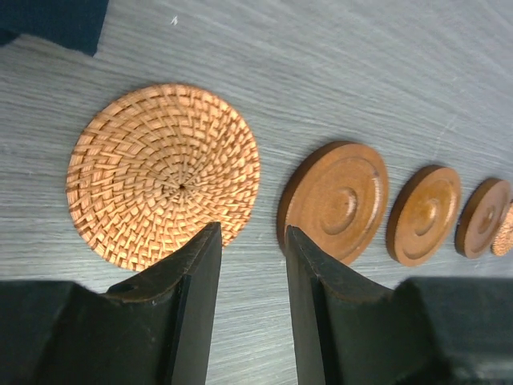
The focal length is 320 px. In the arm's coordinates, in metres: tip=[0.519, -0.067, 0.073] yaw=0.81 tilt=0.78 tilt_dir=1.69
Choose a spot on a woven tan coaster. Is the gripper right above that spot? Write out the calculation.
Woven tan coaster: pixel (164, 164)
Spot straight below the gripper: (211, 202)
Offset right in the picture ≈ -0.026 m
Offset up in the picture ≈ 0.026 m
Picture right, in the arm's axes = (cos(yaw), sin(yaw)) = (cos(0.81), sin(0.81)) = (0.689, 0.724)
Picture up, in the arm's axes = (-sin(yaw), cos(yaw)) = (-0.724, 0.689)
Move = offset right × picture right + offset up × picture up = -0.026 × (0.689, 0.724) + 0.026 × (-0.724, 0.689) = (-0.037, -0.001) m
Target = tip + move = (0.519, -0.067) + (-0.037, -0.001) = (0.482, -0.068) m
Distance to move = √((-0.037)² + (-0.001)²) = 0.037 m
Lined up (within 0.02 m)? 0.037 ≥ 0.02, so no
